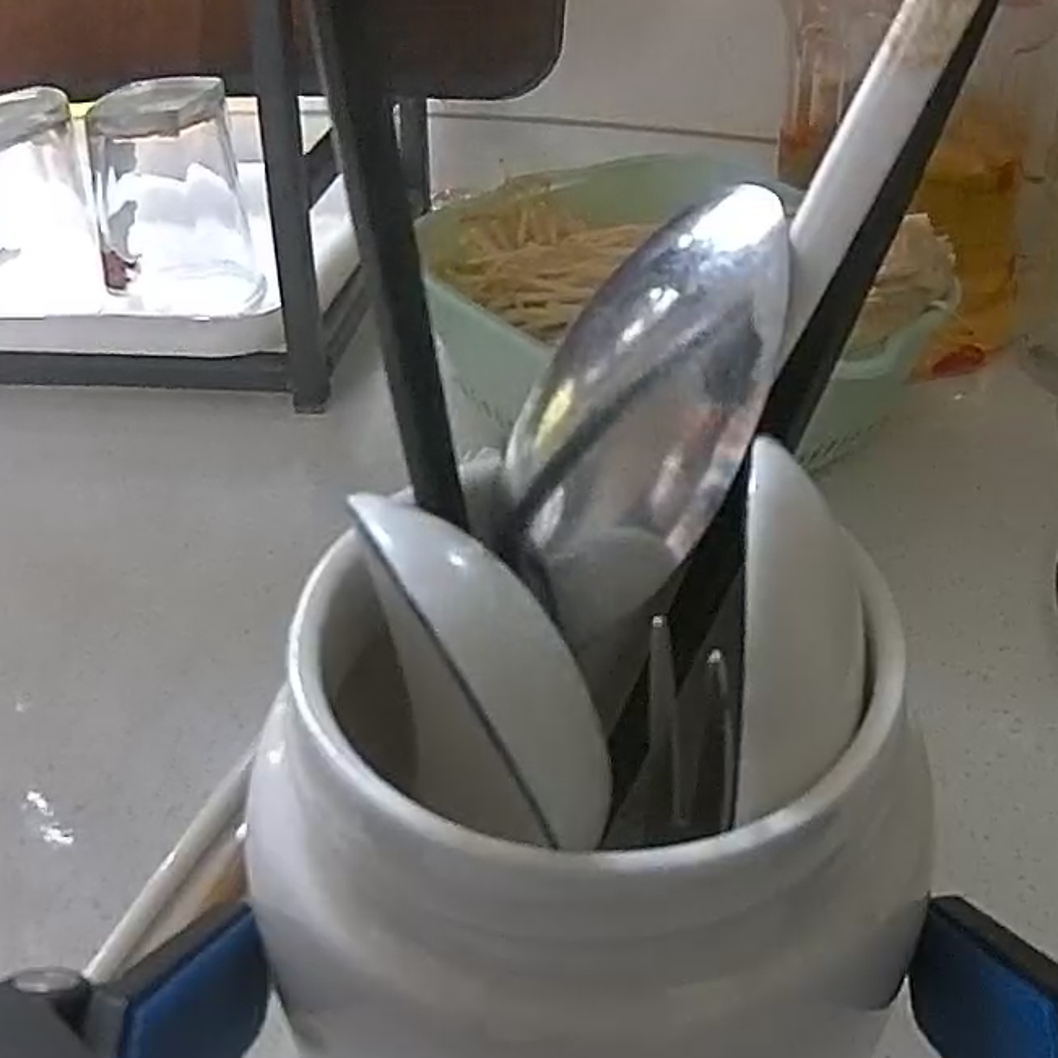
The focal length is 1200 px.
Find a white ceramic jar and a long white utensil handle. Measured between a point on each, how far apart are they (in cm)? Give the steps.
White ceramic jar: pixel (542, 1045), depth ≈ 10.0 cm
Long white utensil handle: pixel (884, 114), depth ≈ 10.8 cm
Difference across the image ≈ 9.3 cm
Depth difference = 10.8 - 10.0 = 0.8 cm
Total distance = √(difference across the image² + depth difference²) = √(9.3² + 0.8²) = 9.3 cm
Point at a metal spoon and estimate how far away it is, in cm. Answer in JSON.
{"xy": [631, 436], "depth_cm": 11.0}
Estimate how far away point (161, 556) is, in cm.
33.4
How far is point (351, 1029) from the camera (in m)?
0.108
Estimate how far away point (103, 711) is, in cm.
28.8
